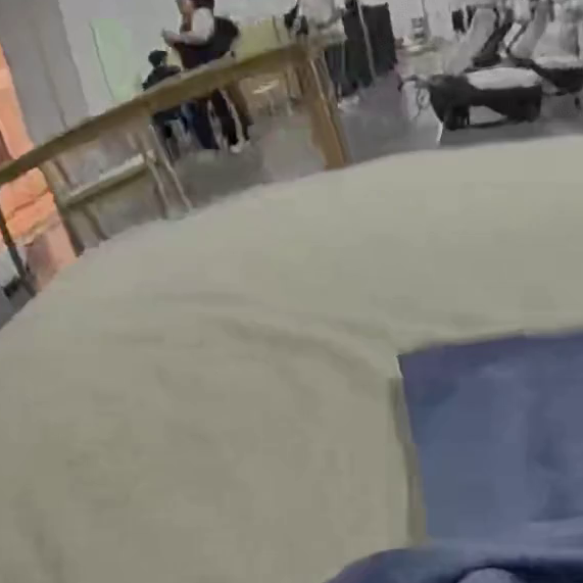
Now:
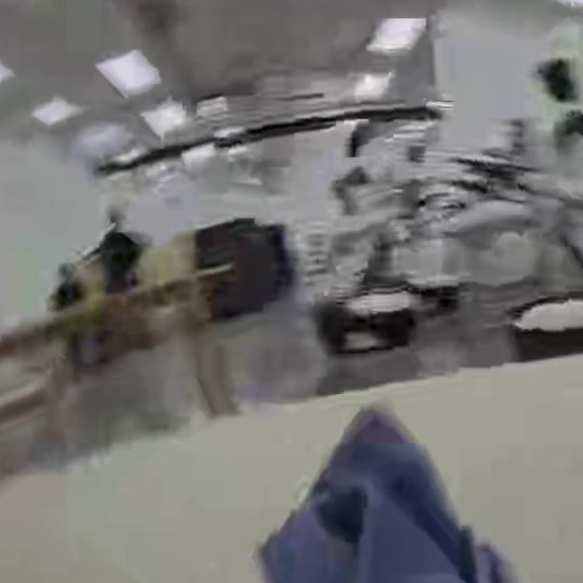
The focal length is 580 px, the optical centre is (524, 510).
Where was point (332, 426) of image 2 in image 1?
[501, 164]
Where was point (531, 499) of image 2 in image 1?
out of view
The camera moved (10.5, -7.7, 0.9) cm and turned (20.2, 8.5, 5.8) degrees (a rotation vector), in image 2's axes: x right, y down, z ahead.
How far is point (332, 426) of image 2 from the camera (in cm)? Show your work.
Match in image 1: (501, 164)
Lens distortion: too large to triangulate
Depth by eye ≈ 86.9 cm
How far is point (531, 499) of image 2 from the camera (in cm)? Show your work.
Match in image 1: out of view, so can't triangulate
Depth by eye ≈ 57.3 cm
